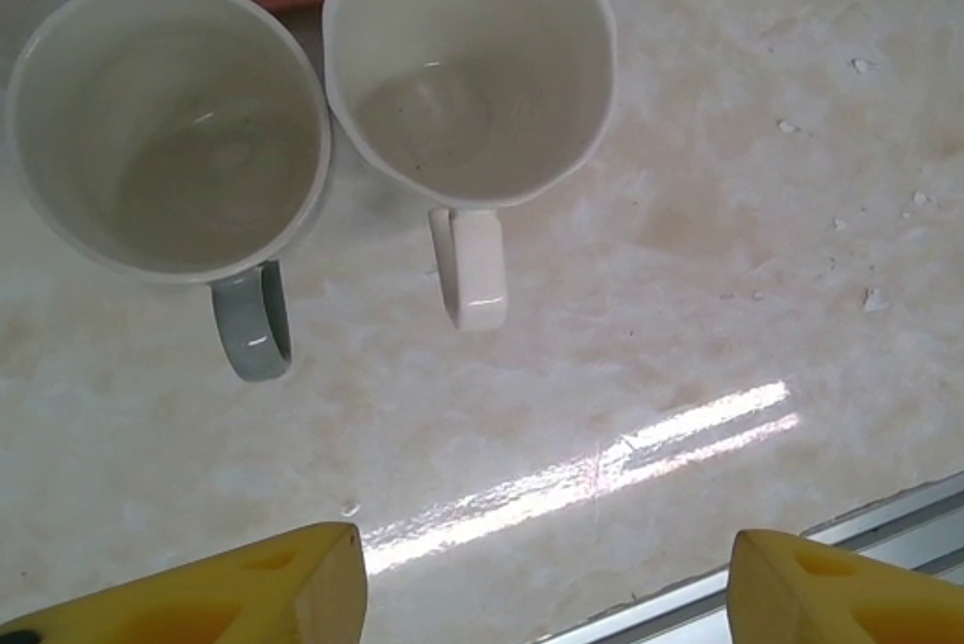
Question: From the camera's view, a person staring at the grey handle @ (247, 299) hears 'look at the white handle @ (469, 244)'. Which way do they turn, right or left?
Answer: right

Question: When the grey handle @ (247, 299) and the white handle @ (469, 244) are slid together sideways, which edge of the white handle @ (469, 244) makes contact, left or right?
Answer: left

